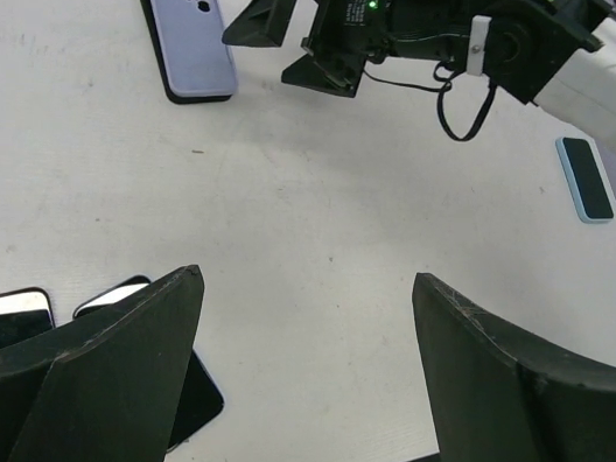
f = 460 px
### What distance is the point at (x=289, y=232) from the camera at?
50.4 centimetres

### Estimate the distance from the camera to the point at (x=257, y=394).
43.9 centimetres

### What's the camera depth reading for the point at (x=124, y=138)?
46.5 centimetres

